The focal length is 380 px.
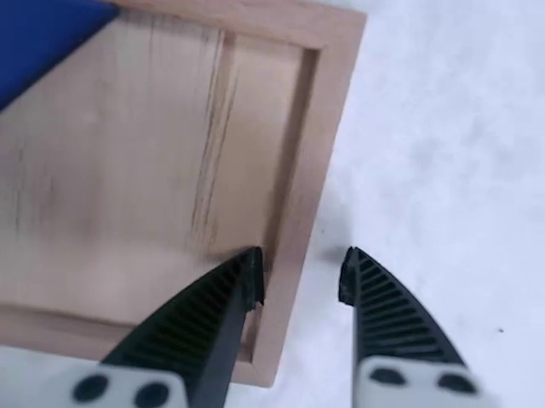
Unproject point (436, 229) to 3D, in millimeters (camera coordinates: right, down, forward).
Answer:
(50, 8, 124)

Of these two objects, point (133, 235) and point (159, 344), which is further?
point (133, 235)

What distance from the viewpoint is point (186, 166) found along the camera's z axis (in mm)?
117

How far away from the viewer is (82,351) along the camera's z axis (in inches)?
5.26

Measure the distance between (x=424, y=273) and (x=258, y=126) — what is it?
74 millimetres

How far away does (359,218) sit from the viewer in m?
0.123

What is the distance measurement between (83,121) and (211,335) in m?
0.071

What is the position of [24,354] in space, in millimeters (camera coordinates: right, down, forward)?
(-95, 56, 142)

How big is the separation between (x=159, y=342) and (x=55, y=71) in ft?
0.257

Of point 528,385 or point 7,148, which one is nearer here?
point 7,148

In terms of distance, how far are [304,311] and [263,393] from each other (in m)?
0.042

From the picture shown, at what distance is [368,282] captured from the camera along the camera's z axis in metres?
0.106

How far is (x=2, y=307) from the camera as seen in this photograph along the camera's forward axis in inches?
5.25

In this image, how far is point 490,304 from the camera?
13.5cm

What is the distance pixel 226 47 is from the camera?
104 millimetres

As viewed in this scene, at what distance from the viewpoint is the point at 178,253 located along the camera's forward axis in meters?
0.129

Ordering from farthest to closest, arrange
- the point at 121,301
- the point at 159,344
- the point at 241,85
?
the point at 121,301 → the point at 241,85 → the point at 159,344

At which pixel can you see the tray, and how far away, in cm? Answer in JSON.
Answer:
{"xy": [298, 170], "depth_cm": 11.4}
